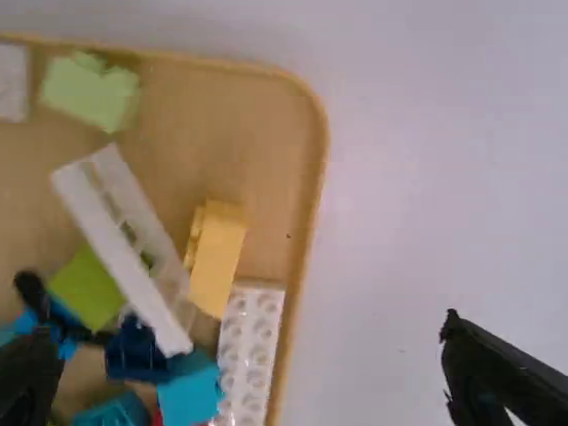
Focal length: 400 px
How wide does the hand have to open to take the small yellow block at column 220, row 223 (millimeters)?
I'd estimate 24 mm.
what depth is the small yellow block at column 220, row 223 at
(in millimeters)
Close to 180 mm.
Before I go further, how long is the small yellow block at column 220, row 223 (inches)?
Looks like 2.0 in.
